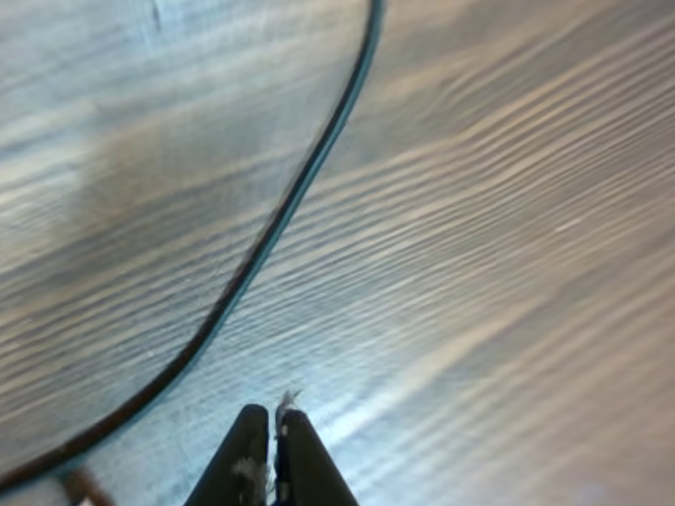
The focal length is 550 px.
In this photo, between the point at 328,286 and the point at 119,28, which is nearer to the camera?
the point at 119,28

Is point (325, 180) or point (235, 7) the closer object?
point (235, 7)

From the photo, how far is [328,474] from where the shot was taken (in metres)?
0.069

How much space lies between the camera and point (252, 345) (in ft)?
0.616

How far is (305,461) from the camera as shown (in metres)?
0.072

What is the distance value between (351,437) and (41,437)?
4.24 inches

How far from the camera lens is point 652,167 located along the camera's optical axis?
22.1cm

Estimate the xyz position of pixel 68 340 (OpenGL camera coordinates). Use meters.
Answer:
(-0.086, -0.028, -0.168)

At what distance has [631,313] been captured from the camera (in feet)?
0.767

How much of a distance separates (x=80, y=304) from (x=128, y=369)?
0.088ft

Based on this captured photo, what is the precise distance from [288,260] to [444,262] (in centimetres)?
5.7

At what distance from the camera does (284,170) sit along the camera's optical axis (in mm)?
178

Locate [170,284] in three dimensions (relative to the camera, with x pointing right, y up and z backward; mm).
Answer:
(-54, -10, -175)

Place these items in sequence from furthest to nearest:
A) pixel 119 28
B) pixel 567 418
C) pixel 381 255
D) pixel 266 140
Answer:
pixel 567 418
pixel 381 255
pixel 266 140
pixel 119 28

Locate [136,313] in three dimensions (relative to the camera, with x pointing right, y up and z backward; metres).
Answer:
(-0.065, -0.020, -0.173)

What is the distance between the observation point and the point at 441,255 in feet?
0.662

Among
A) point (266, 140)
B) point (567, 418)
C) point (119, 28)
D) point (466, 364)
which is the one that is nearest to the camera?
point (119, 28)

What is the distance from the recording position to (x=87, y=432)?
0.580ft

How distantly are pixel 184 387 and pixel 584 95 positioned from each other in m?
0.174

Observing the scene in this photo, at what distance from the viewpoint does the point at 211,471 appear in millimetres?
69

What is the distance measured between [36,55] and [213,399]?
12.2cm

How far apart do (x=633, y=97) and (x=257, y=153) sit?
140mm

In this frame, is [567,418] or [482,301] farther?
[567,418]
